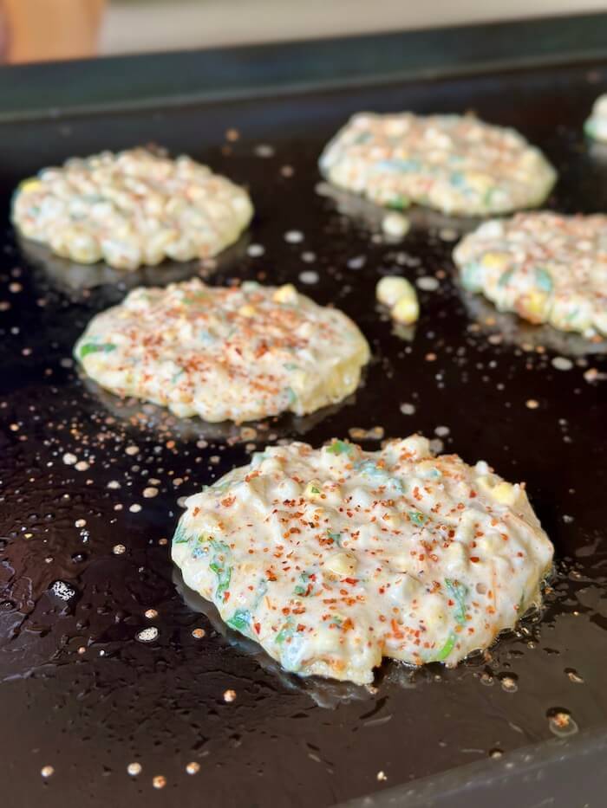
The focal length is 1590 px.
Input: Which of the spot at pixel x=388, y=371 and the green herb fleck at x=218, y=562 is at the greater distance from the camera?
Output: the spot at pixel x=388, y=371
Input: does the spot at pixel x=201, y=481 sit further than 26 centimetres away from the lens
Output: yep
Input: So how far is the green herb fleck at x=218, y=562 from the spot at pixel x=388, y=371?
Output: 10 centimetres
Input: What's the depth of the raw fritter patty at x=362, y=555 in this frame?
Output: 39 centimetres
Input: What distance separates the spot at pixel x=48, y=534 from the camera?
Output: 41 centimetres
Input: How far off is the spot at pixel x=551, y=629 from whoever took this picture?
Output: 39 centimetres
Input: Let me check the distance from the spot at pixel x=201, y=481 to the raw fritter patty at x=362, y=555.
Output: 6 centimetres
